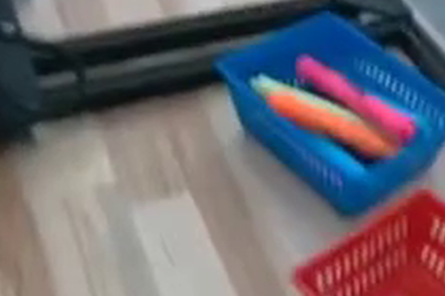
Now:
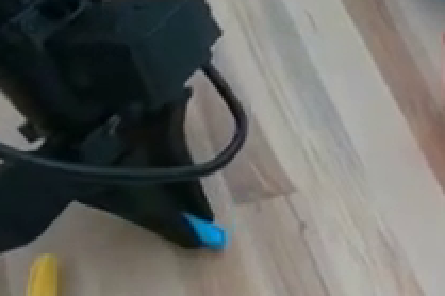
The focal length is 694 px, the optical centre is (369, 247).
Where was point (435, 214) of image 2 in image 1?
out of view
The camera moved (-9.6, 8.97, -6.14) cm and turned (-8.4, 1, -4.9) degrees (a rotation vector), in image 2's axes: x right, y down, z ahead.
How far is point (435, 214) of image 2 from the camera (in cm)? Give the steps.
In image 1: out of view, so can't triangulate
Depth by eye ≈ 44.2 cm
